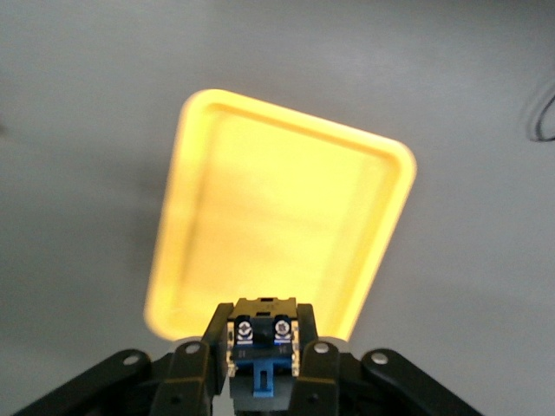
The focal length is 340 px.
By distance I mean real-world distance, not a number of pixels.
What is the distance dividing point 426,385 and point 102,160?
0.430m

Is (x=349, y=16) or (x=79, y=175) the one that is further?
(x=79, y=175)

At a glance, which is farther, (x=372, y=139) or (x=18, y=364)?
(x=18, y=364)

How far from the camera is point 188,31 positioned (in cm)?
36.9

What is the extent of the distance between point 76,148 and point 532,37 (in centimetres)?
53.6

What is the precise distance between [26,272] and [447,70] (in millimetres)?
602

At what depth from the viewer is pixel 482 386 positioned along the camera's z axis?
0.489 metres

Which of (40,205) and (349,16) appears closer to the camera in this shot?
(349,16)

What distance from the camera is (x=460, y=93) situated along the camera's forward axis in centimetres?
37.4

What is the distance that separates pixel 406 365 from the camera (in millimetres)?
107

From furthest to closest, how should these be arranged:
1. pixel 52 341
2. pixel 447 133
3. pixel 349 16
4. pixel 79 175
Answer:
pixel 52 341, pixel 79 175, pixel 447 133, pixel 349 16

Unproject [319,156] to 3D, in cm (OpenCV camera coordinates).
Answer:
(4.7, -6.3, 40.2)

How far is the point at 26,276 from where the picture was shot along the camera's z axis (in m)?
0.470

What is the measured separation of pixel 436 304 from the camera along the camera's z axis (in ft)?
1.488

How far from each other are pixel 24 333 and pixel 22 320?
0.023m

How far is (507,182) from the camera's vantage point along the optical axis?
1.316 ft

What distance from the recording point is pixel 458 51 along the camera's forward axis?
14.26 inches

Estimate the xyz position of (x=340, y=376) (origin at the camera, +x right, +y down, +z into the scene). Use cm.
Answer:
(2.0, 5.4, 10.8)

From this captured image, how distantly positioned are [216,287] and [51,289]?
9.42 inches

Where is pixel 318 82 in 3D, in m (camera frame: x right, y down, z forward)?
(0.044, -0.143, 0.378)

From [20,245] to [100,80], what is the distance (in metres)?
0.258

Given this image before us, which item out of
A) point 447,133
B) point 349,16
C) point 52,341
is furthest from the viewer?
point 52,341

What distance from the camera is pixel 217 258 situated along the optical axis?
44.8 cm
